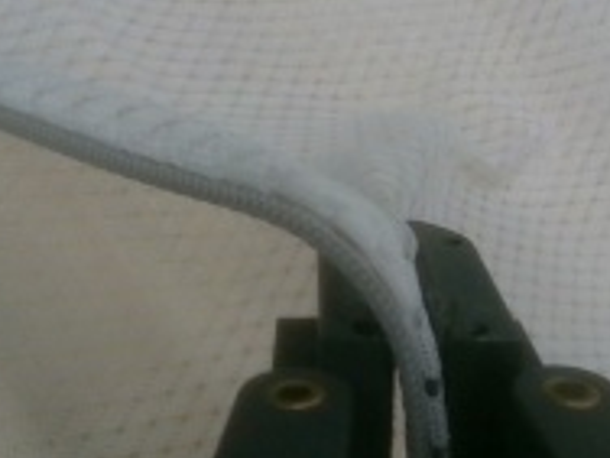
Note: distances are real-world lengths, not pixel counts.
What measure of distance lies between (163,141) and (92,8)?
0.114 metres

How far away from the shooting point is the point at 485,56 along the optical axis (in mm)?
221

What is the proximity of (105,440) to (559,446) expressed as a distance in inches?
4.67

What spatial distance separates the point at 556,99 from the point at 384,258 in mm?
159

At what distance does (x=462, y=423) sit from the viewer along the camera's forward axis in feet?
0.254

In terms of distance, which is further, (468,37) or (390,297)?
(468,37)

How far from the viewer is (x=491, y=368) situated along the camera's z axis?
0.076 metres

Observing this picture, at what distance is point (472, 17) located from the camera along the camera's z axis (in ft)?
0.736

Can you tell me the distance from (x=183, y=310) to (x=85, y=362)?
25 mm

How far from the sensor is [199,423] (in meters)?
0.162

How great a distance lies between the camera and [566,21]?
228 millimetres

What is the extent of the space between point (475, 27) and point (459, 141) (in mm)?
44

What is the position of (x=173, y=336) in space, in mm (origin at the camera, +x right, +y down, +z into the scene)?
(-31, 25, 168)

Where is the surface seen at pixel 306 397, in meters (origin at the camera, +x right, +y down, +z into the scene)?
(0.000, 0.017, 0.071)

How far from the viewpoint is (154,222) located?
17.5 centimetres

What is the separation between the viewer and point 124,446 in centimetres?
15.6

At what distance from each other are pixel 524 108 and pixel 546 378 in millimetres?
161

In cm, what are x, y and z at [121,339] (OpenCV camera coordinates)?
(-4.2, 2.6, 16.4)

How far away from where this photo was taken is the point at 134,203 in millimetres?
175

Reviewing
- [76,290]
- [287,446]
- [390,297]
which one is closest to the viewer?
[287,446]

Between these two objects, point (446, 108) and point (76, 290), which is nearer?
point (76, 290)

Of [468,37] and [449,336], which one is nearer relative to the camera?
[449,336]

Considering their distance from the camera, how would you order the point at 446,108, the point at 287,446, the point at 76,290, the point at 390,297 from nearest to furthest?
the point at 287,446
the point at 390,297
the point at 76,290
the point at 446,108
